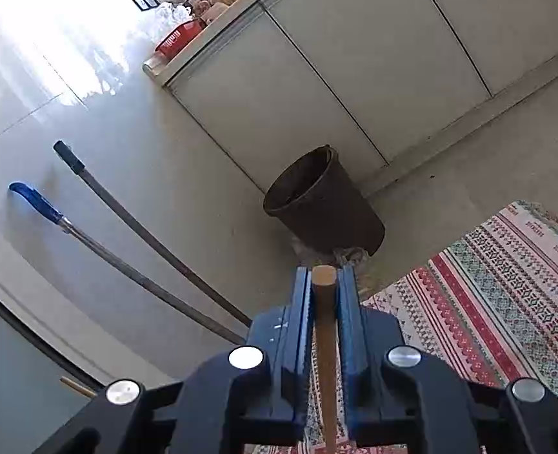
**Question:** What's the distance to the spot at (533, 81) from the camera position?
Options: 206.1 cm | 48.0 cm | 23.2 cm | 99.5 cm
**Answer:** 99.5 cm

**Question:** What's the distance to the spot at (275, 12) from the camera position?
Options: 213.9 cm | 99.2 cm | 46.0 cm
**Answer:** 99.2 cm

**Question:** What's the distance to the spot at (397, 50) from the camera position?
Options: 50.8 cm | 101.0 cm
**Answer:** 101.0 cm

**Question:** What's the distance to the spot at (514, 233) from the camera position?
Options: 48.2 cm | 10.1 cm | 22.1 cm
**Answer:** 48.2 cm

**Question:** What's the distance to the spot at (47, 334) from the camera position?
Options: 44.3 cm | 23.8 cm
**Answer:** 44.3 cm

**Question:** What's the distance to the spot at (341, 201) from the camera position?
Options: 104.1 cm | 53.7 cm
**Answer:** 104.1 cm

